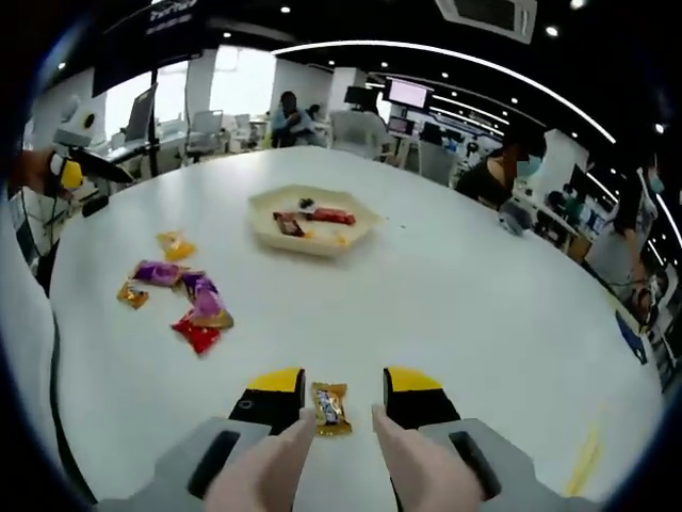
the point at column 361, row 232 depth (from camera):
0.36 m
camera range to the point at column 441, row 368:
0.19 m
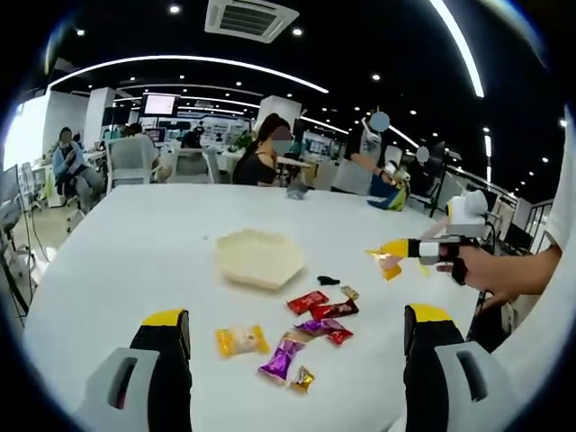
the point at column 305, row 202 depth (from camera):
1.00 m
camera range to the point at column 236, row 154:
2.83 m
